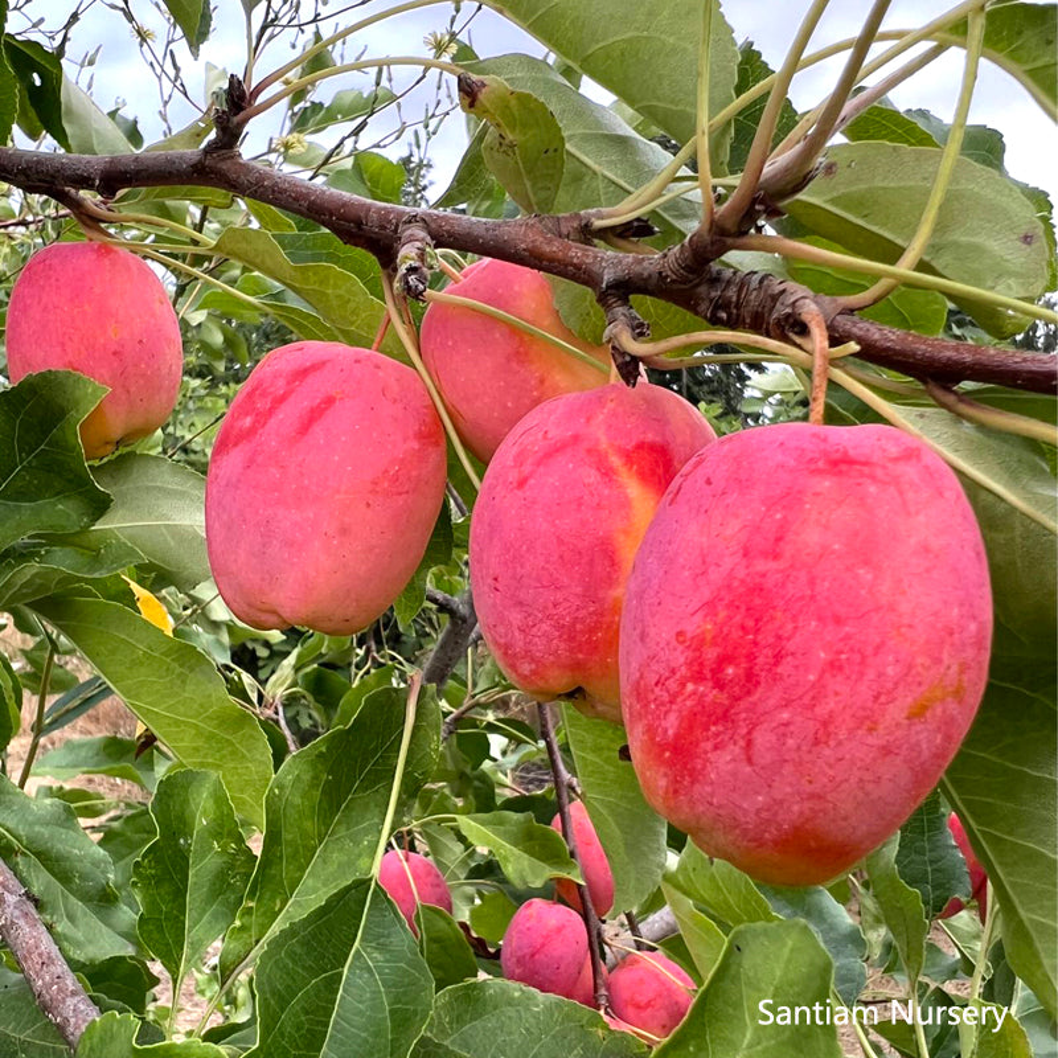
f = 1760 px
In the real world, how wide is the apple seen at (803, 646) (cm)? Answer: 4.2 cm
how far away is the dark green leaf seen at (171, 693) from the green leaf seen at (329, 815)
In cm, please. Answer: 5.5 cm
